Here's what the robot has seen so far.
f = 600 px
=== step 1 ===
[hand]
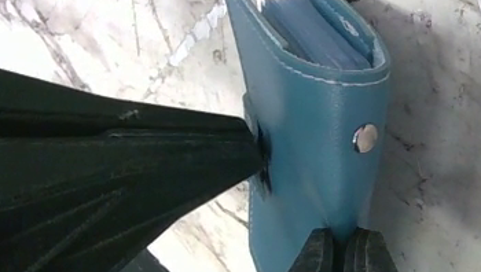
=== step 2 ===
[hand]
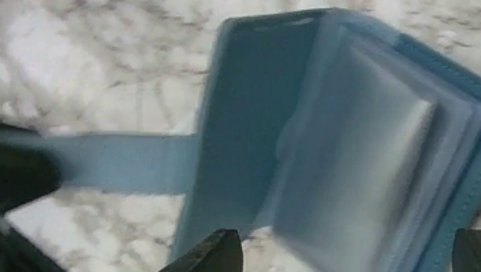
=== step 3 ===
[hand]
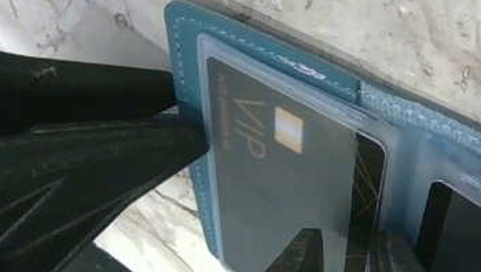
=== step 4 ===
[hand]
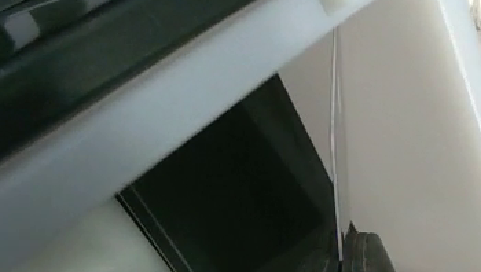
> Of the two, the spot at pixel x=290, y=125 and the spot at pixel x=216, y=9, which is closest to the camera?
spot at pixel x=216, y=9
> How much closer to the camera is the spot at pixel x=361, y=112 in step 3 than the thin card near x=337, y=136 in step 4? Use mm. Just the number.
42
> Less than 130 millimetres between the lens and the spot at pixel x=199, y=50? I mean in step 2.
nope
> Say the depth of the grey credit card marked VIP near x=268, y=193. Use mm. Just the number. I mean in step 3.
171
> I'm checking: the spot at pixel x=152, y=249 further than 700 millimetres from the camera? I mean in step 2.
nope
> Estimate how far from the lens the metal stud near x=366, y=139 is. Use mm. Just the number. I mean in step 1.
126
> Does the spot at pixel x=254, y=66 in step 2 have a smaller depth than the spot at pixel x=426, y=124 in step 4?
nope
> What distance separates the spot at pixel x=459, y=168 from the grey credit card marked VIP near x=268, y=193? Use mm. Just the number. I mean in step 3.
65
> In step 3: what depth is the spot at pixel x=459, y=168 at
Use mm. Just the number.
119
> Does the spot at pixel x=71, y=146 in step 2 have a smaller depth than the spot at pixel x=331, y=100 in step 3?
nope
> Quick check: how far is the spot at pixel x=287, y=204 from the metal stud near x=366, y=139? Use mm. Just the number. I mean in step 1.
44
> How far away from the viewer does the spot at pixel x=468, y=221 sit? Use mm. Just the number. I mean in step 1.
158
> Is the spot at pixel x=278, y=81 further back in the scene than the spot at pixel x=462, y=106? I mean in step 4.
yep
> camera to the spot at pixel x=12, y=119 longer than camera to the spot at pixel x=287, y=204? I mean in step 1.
nope
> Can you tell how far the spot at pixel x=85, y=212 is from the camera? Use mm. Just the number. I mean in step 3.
176
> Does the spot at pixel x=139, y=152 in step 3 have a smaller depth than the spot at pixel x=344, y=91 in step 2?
yep
